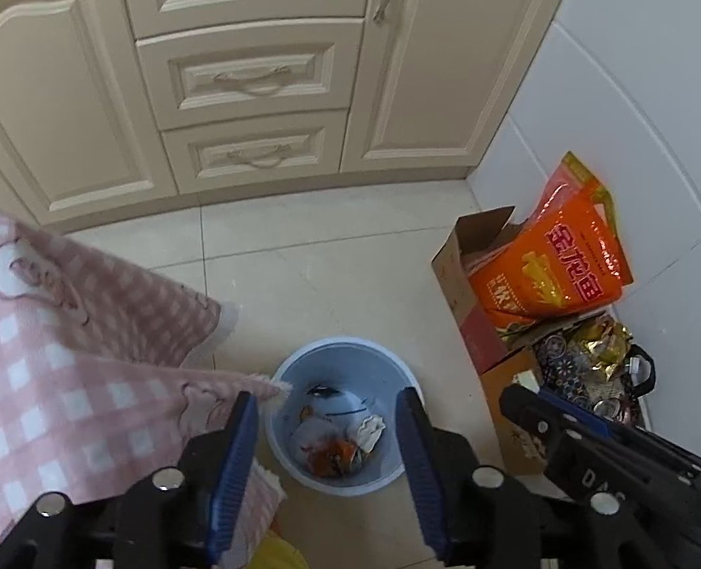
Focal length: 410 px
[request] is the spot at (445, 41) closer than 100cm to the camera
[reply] yep
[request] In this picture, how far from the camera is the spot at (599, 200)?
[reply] 66.3cm
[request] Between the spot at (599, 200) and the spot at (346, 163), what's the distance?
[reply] 60.0cm
